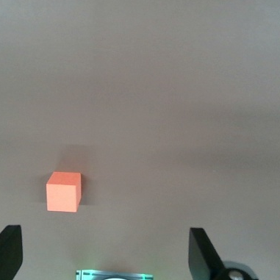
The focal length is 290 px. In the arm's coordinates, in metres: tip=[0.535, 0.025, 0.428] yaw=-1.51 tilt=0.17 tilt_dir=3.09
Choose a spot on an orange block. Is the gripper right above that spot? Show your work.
Orange block: pixel (64, 191)
Going straight down, the gripper lands at: (123, 97)
Gap right in the picture ≈ -0.122 m
Gap up in the picture ≈ -0.182 m
Picture right, in the arm's axes = (cos(yaw), sin(yaw)) = (cos(-1.51), sin(-1.51)) = (0.061, -0.998)
Picture up, in the arm's axes = (-sin(yaw), cos(yaw)) = (0.998, 0.061)
Move = gap right × picture right + gap up × picture up = -0.122 × (0.061, -0.998) + (-0.182) × (0.998, 0.061) = (-0.189, 0.111) m
Goal = tip + move = (0.535, 0.025) + (-0.189, 0.111) = (0.346, 0.136) m
Length of the move = √((-0.189)² + 0.111²) = 0.219 m
Lined up (within 0.02 m)? 0.219 ≥ 0.02, so no
